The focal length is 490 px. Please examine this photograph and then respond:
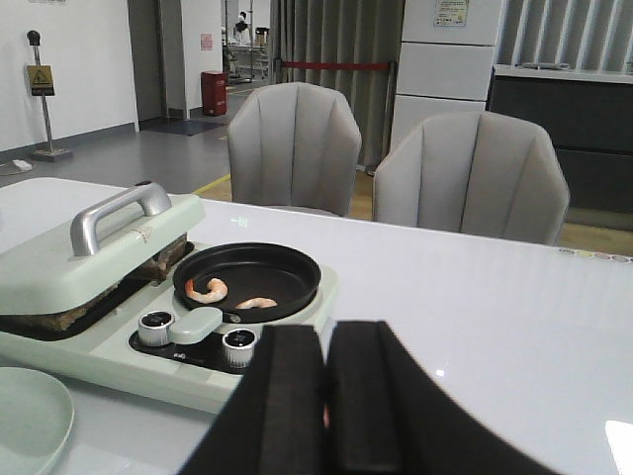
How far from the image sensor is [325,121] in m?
1.796

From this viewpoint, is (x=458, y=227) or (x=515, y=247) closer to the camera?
(x=515, y=247)

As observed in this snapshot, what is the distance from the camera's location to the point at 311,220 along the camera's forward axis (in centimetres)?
94.0

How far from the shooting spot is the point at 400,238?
870 millimetres

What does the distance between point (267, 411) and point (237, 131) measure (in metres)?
1.729

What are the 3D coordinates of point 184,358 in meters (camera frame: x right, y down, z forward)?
(-0.115, 0.118, 0.434)

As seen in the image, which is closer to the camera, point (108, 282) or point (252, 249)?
point (108, 282)

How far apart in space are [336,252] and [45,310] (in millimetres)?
462

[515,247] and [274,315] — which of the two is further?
[515,247]

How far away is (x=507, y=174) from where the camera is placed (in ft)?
4.151

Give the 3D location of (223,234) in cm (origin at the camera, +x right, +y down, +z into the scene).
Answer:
(-16.0, 1.4, 85.9)

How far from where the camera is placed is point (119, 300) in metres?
0.520

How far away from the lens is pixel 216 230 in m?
0.872

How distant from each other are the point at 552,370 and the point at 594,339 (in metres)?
0.103

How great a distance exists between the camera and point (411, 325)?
61.1 centimetres

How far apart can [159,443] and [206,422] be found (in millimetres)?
43

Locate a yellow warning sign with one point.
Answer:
(40, 80)

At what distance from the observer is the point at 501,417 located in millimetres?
470
